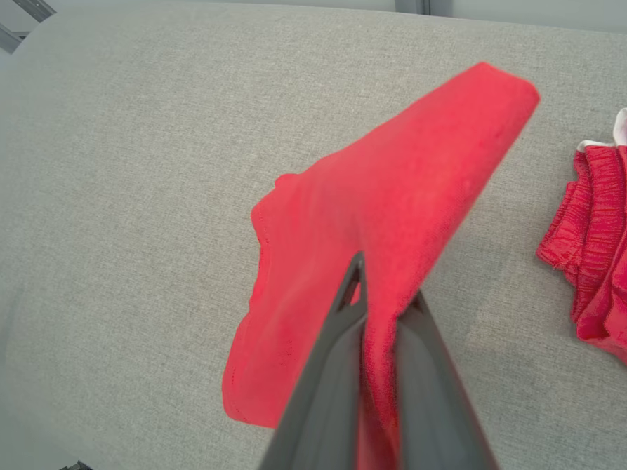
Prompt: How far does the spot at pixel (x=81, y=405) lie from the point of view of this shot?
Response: 33.1 centimetres

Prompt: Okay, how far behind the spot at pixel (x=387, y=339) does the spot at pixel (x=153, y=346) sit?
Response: 23.1 centimetres

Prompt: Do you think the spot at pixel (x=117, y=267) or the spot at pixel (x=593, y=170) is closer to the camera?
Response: the spot at pixel (x=593, y=170)

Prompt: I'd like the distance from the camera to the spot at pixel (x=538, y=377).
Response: 19.7 centimetres

